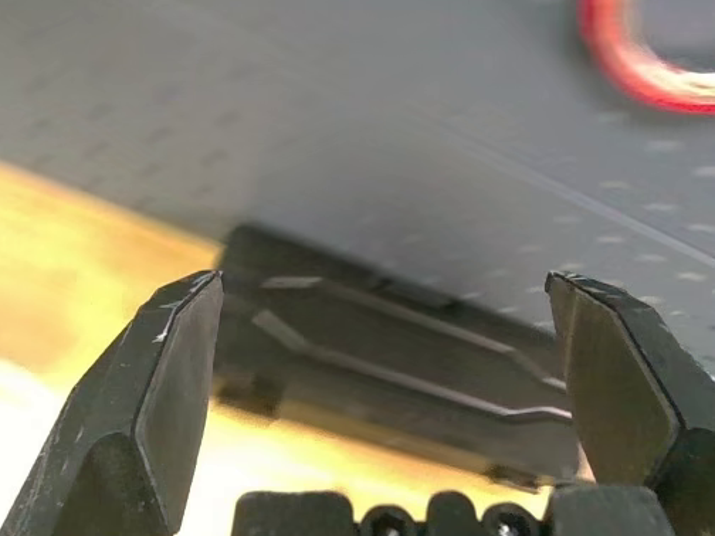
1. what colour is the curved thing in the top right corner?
red
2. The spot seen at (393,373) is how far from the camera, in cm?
25.7cm
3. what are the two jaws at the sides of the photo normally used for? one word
gripping
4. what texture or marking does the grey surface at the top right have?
rows of small raised bumps
